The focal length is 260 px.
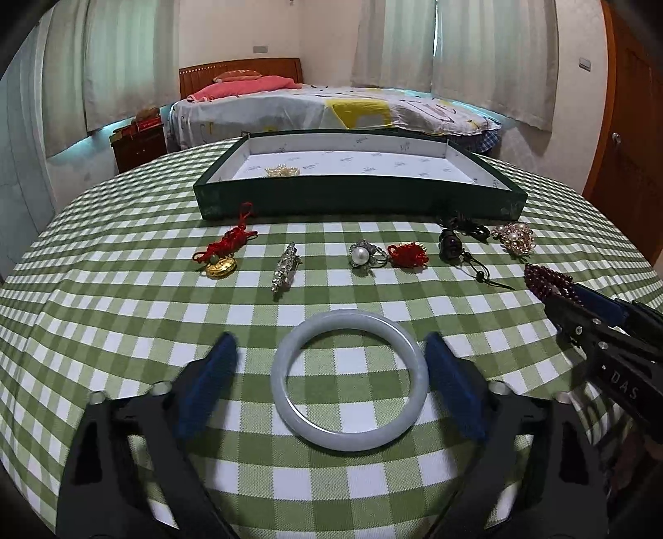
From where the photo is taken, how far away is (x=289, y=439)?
8.4 centimetres

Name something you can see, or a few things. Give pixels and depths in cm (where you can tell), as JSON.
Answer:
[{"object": "pale jade bangle", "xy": [350, 375]}, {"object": "cord", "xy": [453, 246]}, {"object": "red knot", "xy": [221, 255], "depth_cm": 16.2}, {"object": "sparkly silver brooch", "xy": [285, 267], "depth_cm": 15.2}, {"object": "pearl ring", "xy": [365, 255]}]

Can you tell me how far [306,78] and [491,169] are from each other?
2853 mm

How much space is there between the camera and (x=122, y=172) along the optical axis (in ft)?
4.51

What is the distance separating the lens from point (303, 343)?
0.12 m

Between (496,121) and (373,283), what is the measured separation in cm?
176.7

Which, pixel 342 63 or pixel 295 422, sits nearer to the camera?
pixel 295 422

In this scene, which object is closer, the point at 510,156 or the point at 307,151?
the point at 307,151

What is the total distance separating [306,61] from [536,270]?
3030mm

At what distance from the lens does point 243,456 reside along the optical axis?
0.251 feet

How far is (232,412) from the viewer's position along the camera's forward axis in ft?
0.30

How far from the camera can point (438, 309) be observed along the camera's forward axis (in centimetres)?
13.7

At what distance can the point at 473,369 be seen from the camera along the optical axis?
0.08m

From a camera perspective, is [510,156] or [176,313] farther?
[510,156]

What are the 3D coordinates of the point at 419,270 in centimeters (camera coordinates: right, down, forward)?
(5.8, 0.2, 16.2)

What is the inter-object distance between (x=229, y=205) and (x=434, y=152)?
337mm

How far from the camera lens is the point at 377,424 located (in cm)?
9.0

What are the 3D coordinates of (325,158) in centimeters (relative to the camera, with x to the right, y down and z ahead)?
(-0.8, -15.0, 33.1)
